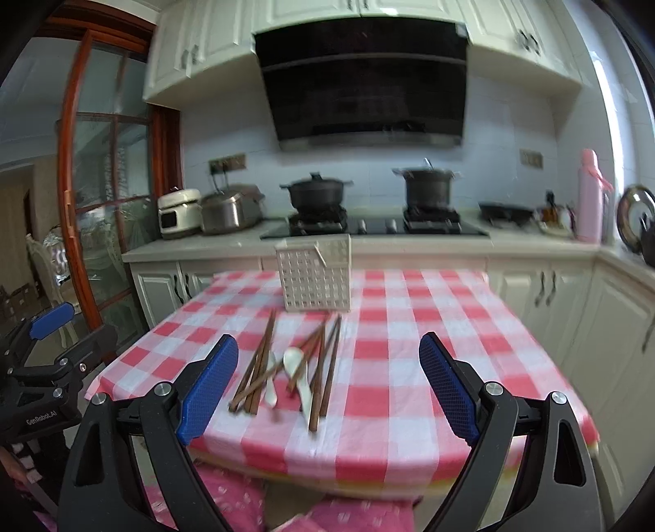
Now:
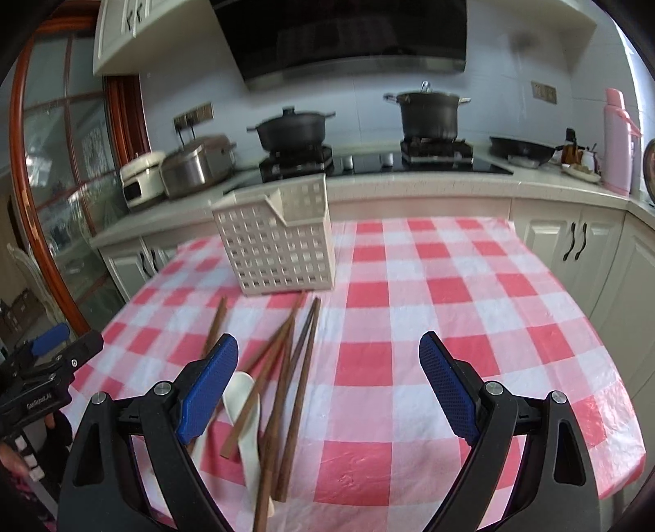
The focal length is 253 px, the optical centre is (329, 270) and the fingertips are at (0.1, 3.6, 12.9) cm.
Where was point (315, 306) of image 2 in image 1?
[338, 320]
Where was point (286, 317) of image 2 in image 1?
[319, 325]
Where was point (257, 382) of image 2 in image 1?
[304, 356]
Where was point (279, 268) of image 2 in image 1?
[316, 294]
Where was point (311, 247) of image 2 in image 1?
[339, 282]
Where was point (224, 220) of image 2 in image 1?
[283, 257]
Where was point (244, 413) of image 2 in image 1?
[298, 371]
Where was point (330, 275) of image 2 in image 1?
[348, 302]
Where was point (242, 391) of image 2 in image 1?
[296, 358]
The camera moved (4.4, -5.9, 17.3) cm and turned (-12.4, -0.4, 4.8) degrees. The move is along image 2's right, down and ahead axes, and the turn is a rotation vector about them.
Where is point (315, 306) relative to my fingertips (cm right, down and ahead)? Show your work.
Match in image 1: (338, 320)
Lens distortion: small
Without the rotation = (338, 320) rotated by (12.4, 0.4, -4.8) degrees = (341, 264)
Shift in y = 264 - 306 = -42 px
Pixels from centre = 264 - 270 = -6 px
Depth = (focal length · move down - pixels from centre · move ahead) / shift = (253 · (-5.9) - (-6) · 17.3) / (-42) = (-1492.7 - (-103.8)) / (-42) = -1388.9 / (-42) = 33.1 cm
Right of the camera = (x - centre x) · depth / focal length = (315 - 329) · 33.1 / 253 = -1.8 cm
Down from the camera = (y - centre y) · depth / focal length = (306 - 270) · 33.1 / 253 = 4.7 cm
Offset = (right, down, depth) - fingertips = (-1.8, 4.7, 33.1) - (0.1, 3.6, 12.9) = (-1.9, 1.1, 20.2) cm
If I closed now, would that point be between the fingertips? no
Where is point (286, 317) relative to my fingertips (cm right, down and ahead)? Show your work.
Match in image 1: (319, 325)
Lens distortion: small
Without the rotation = (319, 325) rotated by (12.4, 0.4, -4.8) degrees = (323, 270)
Shift in y = 270 - 317 = -47 px
Pixels from centre = 270 - 270 = 0 px
Depth = (focal length · move down - pixels from centre · move ahead) / shift = (253 · (-5.9) - 0 · 17.3) / (-47) = (-1492.7 - 0) / (-47) = -1492.7 / (-47) = 31.8 cm
Right of the camera ≈ -5.5 cm
Down from the camera ≈ 6.0 cm
Offset = (right, down, depth) - fingertips = (-5.5, 6.0, 31.8) - (0.1, 3.6, 12.9) = (-5.6, 2.4, 18.9) cm
If I closed now, would that point be between the fingertips? no
